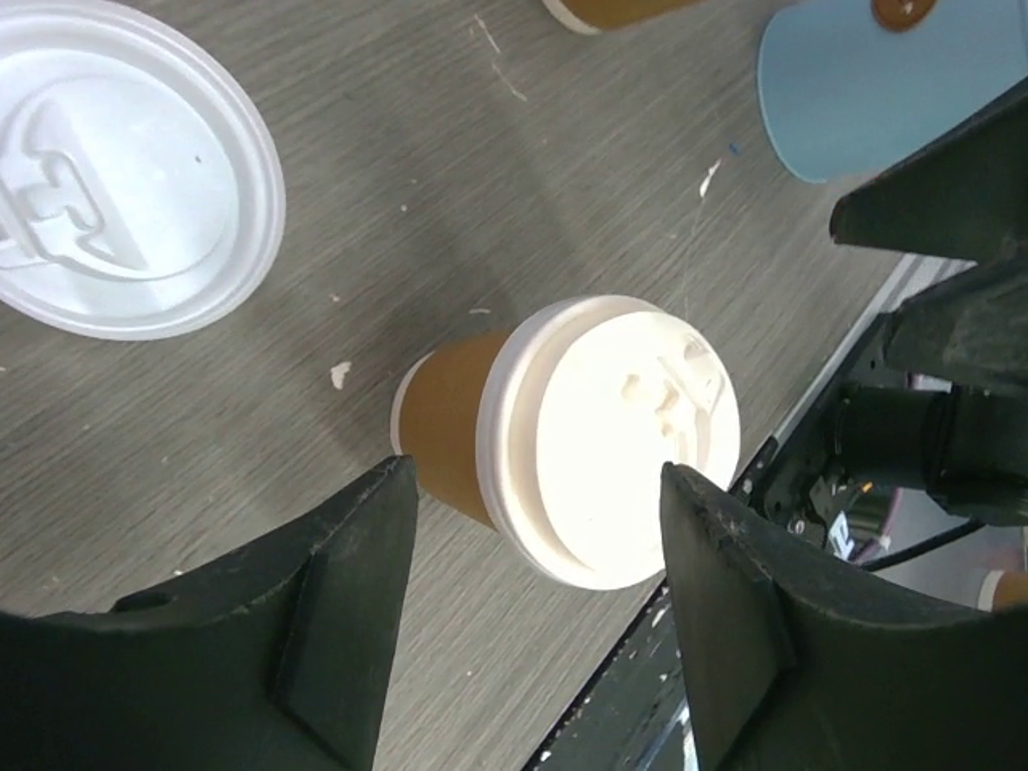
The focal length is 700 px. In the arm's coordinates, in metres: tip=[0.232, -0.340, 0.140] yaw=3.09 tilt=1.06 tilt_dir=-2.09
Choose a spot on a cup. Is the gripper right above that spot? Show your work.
Cup: at (545, 413)
Spot straight below the gripper: (319, 445)
Error right in the picture: about 0.020 m
Error up in the picture: about 0.012 m
Picture right, in the arm's axes = (cos(yaw), sin(yaw)) = (cos(3.09), sin(3.09)) = (-0.999, 0.052)
Picture up, in the arm's axes = (-sin(yaw), cos(yaw)) = (-0.052, -0.999)
Move = error right * picture right + error up * picture up = 0.020 * (-0.999, 0.052) + 0.012 * (-0.052, -0.999) = (-0.021, -0.011) m
Goal = tip + move = (0.232, -0.340) + (-0.021, -0.011) = (0.211, -0.351) m
Length of the move = sqrt((-0.021)^2 + (-0.011)^2) = 0.024 m
Lined up (within 0.02 m)? 0.024 >= 0.02, so no
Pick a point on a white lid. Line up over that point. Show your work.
White lid: at (90, 172)
Spot straight below the gripper: (319, 445)
Error right in the picture: about -0.071 m
Error up in the picture: about 0.080 m
Picture right, in the arm's axes = (cos(yaw), sin(yaw)) = (cos(3.09), sin(3.09)) = (-0.999, 0.052)
Picture up, in the arm's axes = (-sin(yaw), cos(yaw)) = (-0.052, -0.999)
Move = error right * picture right + error up * picture up = -0.071 * (-0.999, 0.052) + 0.080 * (-0.052, -0.999) = (0.067, -0.084) m
Goal = tip + move = (0.232, -0.340) + (0.067, -0.084) = (0.299, -0.424) m
Length of the move = sqrt(0.067^2 + (-0.084)^2) = 0.107 m
Lined up to begin with (within 0.02 m)? 0.107 >= 0.02, so no
